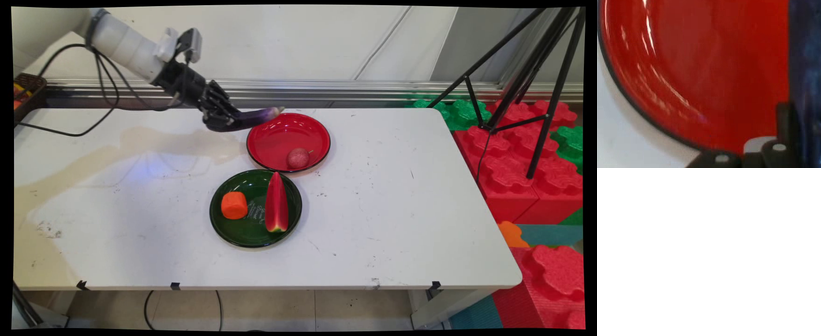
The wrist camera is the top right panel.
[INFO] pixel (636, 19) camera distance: 39 centimeters.
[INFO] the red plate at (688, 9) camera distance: 39 centimeters.
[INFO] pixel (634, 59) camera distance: 37 centimeters.
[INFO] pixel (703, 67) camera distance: 37 centimeters.
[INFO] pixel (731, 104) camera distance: 36 centimeters.
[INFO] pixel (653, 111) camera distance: 34 centimeters.
